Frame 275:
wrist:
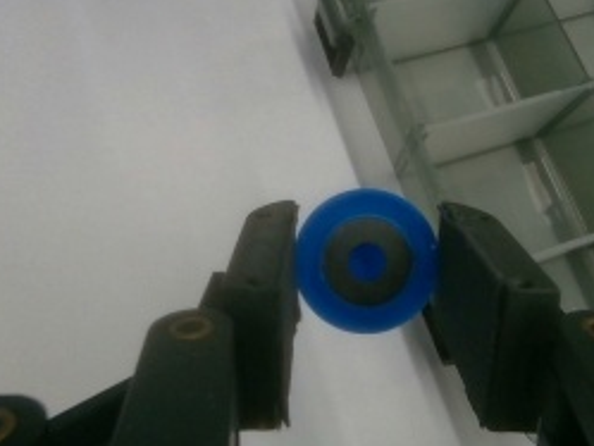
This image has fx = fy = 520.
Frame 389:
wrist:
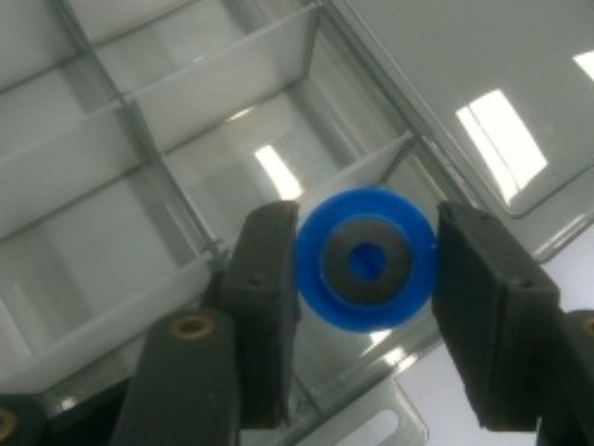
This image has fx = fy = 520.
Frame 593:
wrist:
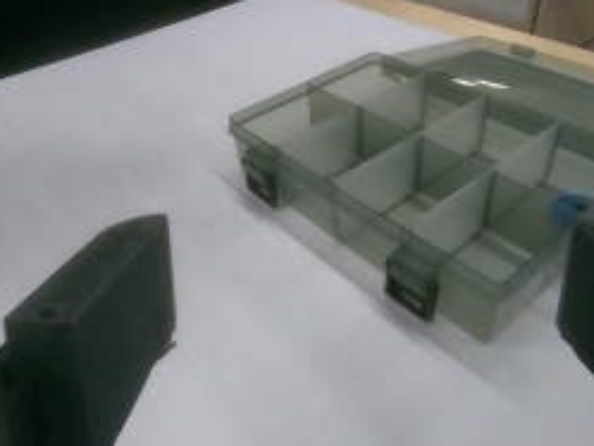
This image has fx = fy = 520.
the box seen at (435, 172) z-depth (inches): 11.4
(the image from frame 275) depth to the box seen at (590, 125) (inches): 6.9
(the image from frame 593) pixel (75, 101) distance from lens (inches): 17.2
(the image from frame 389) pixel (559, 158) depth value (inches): 7.3
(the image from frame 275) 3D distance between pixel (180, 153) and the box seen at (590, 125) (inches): 5.9
